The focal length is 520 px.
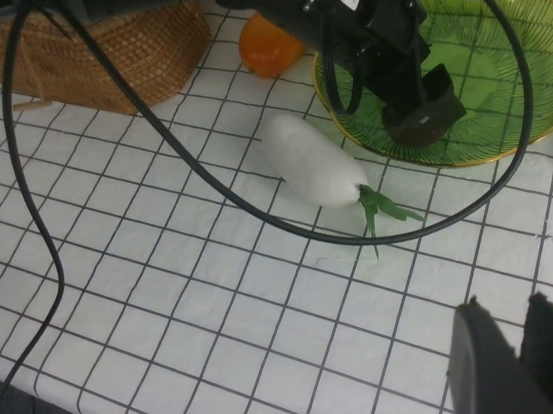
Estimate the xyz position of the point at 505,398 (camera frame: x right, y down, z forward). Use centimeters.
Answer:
(3.6, 3.0, 8.0)

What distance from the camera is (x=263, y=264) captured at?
1.549 feet

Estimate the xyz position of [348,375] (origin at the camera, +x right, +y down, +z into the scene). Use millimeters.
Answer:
(57, 134, 410)

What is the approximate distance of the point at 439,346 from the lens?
40.5 centimetres

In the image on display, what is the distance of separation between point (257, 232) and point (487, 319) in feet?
1.29

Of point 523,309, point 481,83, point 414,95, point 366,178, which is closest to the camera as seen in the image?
point 414,95

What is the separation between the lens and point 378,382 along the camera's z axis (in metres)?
0.40

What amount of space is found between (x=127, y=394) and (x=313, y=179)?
0.788 feet

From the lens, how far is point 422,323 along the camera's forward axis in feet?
1.36

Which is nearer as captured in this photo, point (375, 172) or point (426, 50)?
point (426, 50)

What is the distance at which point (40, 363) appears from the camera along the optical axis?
0.48 meters

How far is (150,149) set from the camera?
0.56 meters

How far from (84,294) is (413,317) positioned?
30.3 centimetres

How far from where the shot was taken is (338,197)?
0.45 m

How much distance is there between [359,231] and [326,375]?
0.13 m

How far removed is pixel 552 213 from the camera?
1.425 ft

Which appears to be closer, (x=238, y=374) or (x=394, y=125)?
(x=394, y=125)

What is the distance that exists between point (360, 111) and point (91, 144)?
295 mm

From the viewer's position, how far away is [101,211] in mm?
542

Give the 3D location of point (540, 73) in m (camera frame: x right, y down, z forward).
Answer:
(0.255, -0.129, 0.498)

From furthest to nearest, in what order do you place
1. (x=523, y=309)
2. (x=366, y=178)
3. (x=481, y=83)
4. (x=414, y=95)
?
(x=481, y=83) → (x=366, y=178) → (x=523, y=309) → (x=414, y=95)

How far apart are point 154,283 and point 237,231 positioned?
0.296 ft
